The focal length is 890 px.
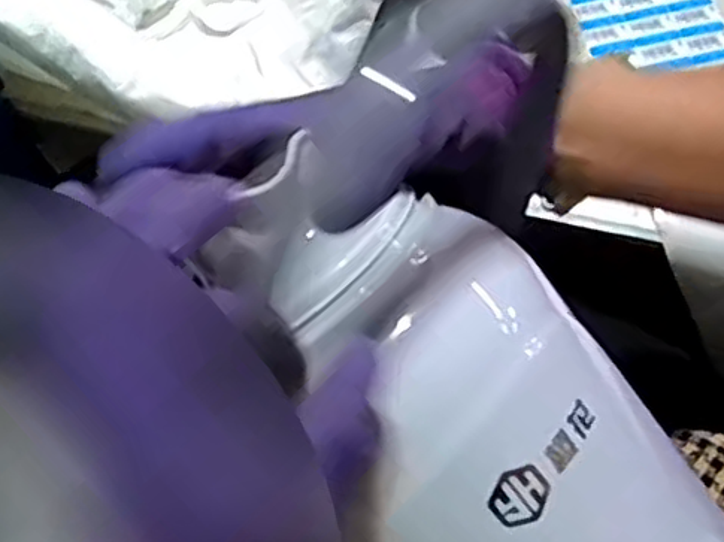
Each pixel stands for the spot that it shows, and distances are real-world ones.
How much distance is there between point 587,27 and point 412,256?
1.374 feet

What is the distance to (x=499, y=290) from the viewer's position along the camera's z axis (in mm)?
349

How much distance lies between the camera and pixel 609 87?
1.218ft

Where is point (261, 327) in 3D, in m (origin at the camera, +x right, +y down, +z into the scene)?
(-0.033, 0.018, 0.299)

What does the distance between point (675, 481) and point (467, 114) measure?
169 mm

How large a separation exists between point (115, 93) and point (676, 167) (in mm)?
351

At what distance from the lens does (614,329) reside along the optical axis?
2.142 feet

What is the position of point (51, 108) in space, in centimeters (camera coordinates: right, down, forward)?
(-23.5, -12.4, 68.0)

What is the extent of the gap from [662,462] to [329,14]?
370 mm

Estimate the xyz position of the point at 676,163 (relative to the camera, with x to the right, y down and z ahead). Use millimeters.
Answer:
(143, -49, 397)

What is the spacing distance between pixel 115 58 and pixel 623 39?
0.369m

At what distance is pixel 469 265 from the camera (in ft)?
1.139

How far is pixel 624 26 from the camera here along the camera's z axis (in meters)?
0.664

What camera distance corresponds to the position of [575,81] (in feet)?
1.199

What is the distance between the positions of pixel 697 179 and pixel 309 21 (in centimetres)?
30.5

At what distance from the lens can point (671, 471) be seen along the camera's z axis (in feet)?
1.191

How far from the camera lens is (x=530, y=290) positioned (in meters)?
0.354

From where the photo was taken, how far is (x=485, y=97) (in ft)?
1.195
